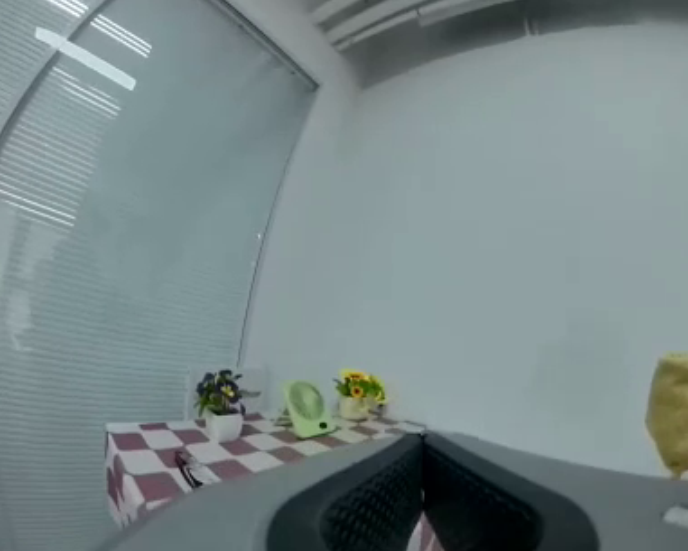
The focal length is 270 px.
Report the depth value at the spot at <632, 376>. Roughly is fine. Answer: Roughly 44 cm from the viewpoint.
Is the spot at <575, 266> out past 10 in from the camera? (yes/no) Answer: yes
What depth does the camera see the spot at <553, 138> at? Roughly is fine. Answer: It's about 78 cm away.
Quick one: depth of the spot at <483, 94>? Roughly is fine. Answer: Depth: 106 cm.
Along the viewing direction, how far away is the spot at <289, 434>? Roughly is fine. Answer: Its depth is about 64 cm.
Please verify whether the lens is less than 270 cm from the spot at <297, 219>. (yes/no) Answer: yes
